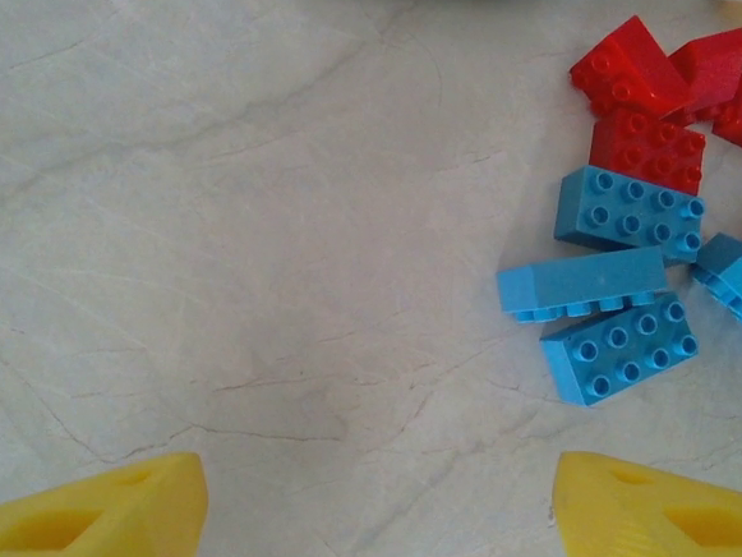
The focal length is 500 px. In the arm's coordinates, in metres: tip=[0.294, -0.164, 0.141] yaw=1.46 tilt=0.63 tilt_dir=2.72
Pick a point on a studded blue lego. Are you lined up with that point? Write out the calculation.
Studded blue lego: at (738, 275)
Spot straight below the gripper: (315, 413)
Gap right in the picture: about 0.185 m
Gap up in the picture: about 0.058 m
Picture right, in the arm's axes = (cos(yaw), sin(yaw)) = (cos(1.46), sin(1.46)) = (0.111, 0.994)
Picture up, in the arm's axes = (-sin(yaw), cos(yaw)) = (-0.994, 0.111)
Move = gap right * picture right + gap up * picture up = 0.185 * (0.111, 0.994) + 0.058 * (-0.994, 0.111) = (-0.037, 0.190) m
Target = tip + move = (0.294, -0.164) + (-0.037, 0.190) = (0.257, 0.026) m
Distance to move = sqrt((-0.037)^2 + 0.190^2) = 0.194 m
Lined up (within 0.02 m)? 0.194 >= 0.02, so no
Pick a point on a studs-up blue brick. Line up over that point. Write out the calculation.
Studs-up blue brick: at (600, 357)
Spot straight below the gripper: (315, 413)
Gap right in the picture: about 0.121 m
Gap up in the picture: about 0.023 m
Picture right, in the arm's axes = (cos(yaw), sin(yaw)) = (cos(1.46), sin(1.46)) = (0.111, 0.994)
Picture up, in the arm's axes = (-sin(yaw), cos(yaw)) = (-0.994, 0.111)
Move = gap right * picture right + gap up * picture up = 0.121 * (0.111, 0.994) + 0.023 * (-0.994, 0.111) = (-0.009, 0.123) m
Target = tip + move = (0.294, -0.164) + (-0.009, 0.123) = (0.285, -0.041) m
Distance to move = sqrt((-0.009)^2 + 0.123^2) = 0.123 m
Already lined up (within 0.02 m)? 0.123 >= 0.02, so no
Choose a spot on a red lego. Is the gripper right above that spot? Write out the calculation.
Red lego: at (643, 147)
Spot straight below the gripper: (315, 413)
Gap right in the picture: about 0.150 m
Gap up in the picture: about 0.119 m
Picture right, in the arm's axes = (cos(yaw), sin(yaw)) = (cos(1.46), sin(1.46)) = (0.111, 0.994)
Picture up, in the arm's axes = (-sin(yaw), cos(yaw)) = (-0.994, 0.111)
Move = gap right * picture right + gap up * picture up = 0.150 * (0.111, 0.994) + 0.119 * (-0.994, 0.111) = (-0.102, 0.162) m
Target = tip + move = (0.294, -0.164) + (-0.102, 0.162) = (0.192, -0.002) m
Distance to move = sqrt((-0.102)^2 + 0.162^2) = 0.191 m
Lined up (within 0.02 m)? 0.191 >= 0.02, so no
